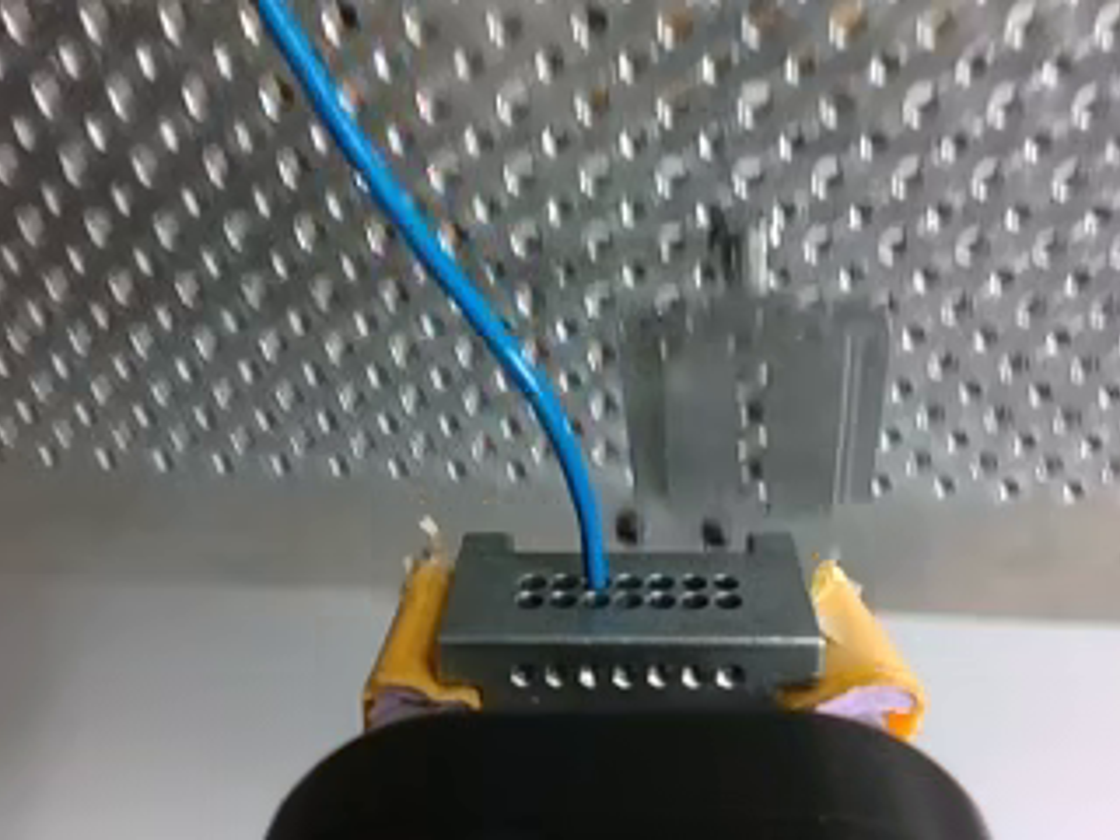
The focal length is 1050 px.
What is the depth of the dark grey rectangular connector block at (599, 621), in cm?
11.9
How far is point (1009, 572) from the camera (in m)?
0.390
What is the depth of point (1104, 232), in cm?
31.6
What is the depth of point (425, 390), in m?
0.371
